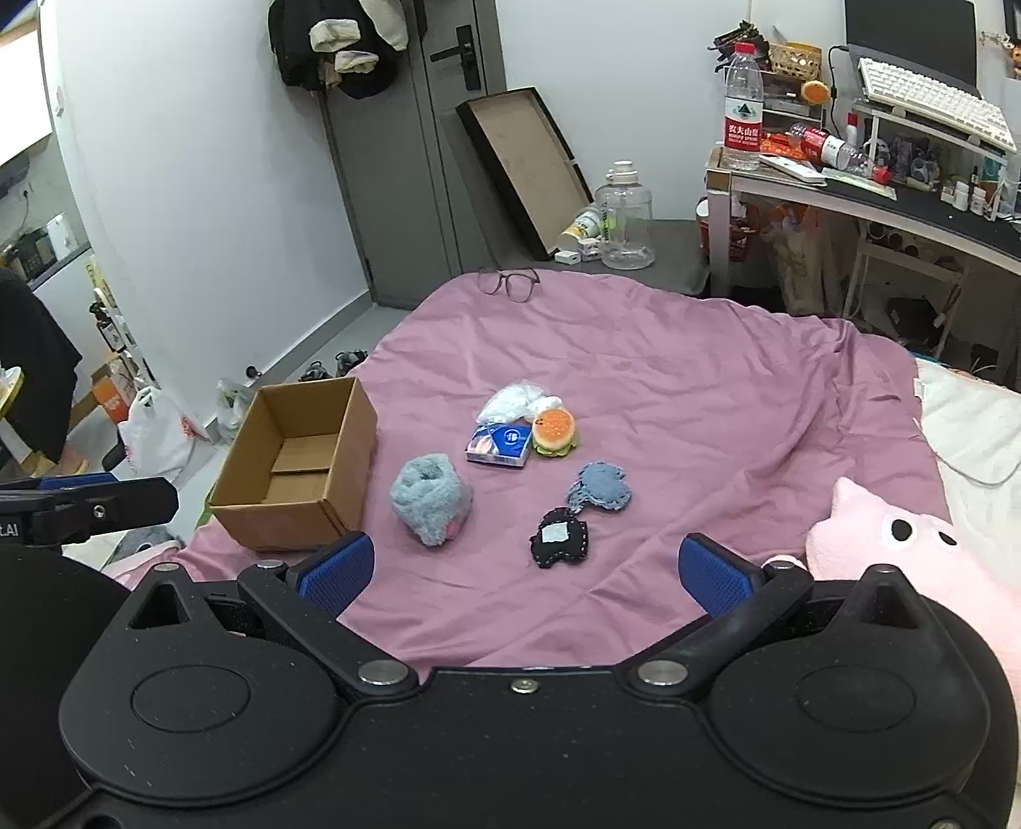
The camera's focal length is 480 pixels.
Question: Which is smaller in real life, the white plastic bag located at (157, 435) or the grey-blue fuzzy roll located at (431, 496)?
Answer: The grey-blue fuzzy roll

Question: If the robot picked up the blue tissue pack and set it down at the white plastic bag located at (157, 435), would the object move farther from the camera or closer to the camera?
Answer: Farther

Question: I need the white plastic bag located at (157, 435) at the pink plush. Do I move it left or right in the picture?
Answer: Right

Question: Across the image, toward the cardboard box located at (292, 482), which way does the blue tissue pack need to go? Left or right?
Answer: Left

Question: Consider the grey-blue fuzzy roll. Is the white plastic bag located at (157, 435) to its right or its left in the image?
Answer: Left

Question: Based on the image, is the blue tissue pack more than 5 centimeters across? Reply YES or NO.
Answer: YES

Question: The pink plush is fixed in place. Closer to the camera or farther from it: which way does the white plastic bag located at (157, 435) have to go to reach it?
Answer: Closer

